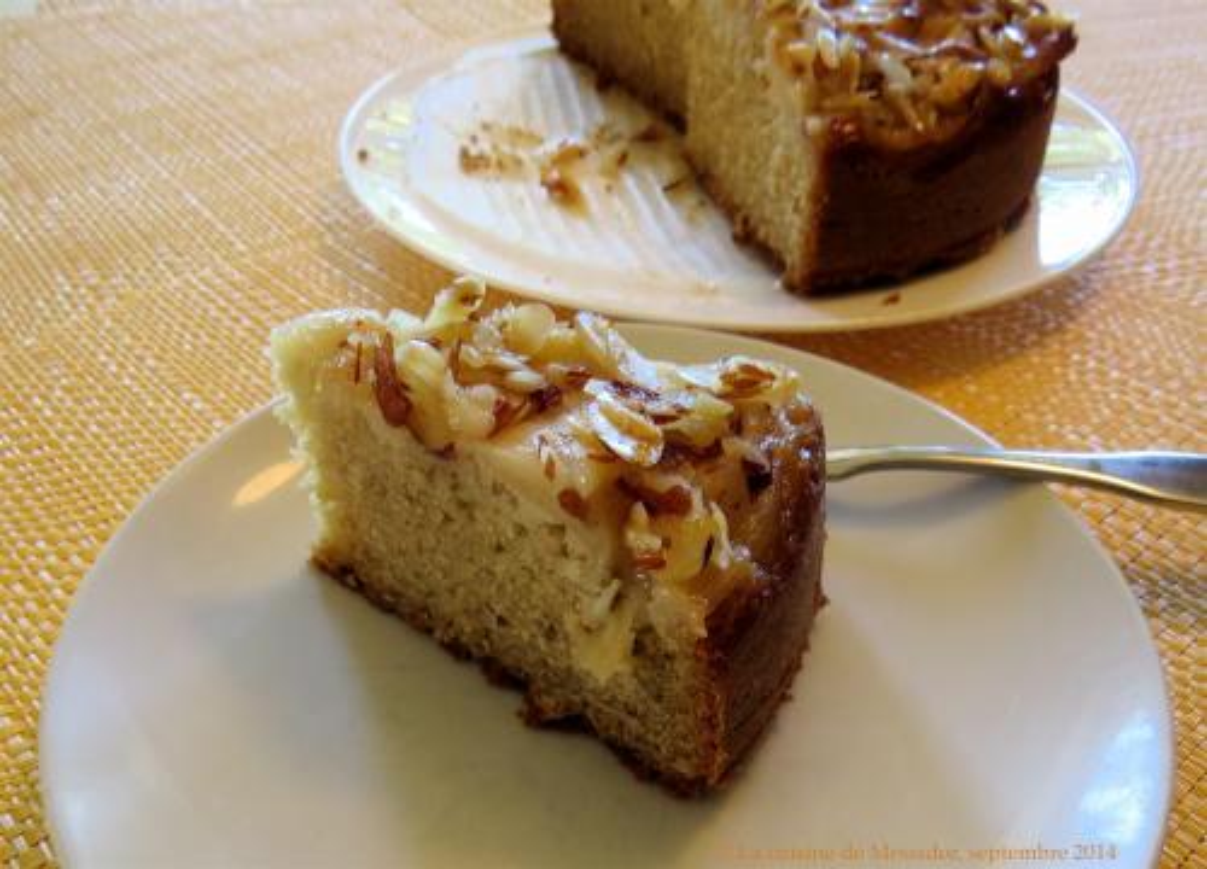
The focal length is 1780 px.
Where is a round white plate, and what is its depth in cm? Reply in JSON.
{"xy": [660, 225], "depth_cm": 51.0}
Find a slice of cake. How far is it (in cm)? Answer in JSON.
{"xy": [568, 512], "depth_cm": 33.1}
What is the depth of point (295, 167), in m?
0.547
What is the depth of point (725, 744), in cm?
33.7
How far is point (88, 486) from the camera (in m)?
0.412
